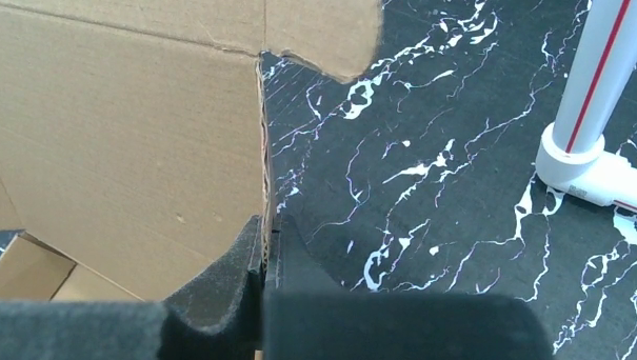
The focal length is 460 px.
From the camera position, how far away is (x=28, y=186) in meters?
0.281

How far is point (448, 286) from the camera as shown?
0.311m

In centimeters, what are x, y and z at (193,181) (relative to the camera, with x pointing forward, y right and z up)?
(18.6, -5.2, -0.1)

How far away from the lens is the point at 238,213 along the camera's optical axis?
7.09 inches

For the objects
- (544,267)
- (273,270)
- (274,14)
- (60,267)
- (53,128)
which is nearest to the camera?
(273,270)

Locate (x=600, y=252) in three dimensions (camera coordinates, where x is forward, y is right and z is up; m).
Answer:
(0.299, 0.179, -0.046)

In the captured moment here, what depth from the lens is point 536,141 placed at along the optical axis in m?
0.344

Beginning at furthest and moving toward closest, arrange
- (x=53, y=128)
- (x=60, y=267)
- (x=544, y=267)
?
(x=60, y=267), (x=544, y=267), (x=53, y=128)

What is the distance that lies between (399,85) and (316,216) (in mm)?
136

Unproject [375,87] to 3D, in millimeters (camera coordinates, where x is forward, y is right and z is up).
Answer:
(401, 49, 81)

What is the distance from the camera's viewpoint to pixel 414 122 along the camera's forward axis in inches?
14.81

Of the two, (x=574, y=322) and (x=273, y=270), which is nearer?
(x=273, y=270)

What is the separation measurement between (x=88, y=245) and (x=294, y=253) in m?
0.232

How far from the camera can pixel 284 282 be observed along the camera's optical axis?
8.7 centimetres

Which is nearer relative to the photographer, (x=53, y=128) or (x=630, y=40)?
(x=630, y=40)

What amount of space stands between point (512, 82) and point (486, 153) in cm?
6.9

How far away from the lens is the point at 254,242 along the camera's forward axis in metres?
0.113

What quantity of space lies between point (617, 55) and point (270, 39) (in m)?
0.166

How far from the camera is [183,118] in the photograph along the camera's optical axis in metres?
0.168

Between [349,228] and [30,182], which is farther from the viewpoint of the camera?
[349,228]

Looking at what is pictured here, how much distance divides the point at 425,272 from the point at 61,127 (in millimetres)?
242

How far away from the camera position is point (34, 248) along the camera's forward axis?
0.364m

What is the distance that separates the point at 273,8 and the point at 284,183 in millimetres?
268
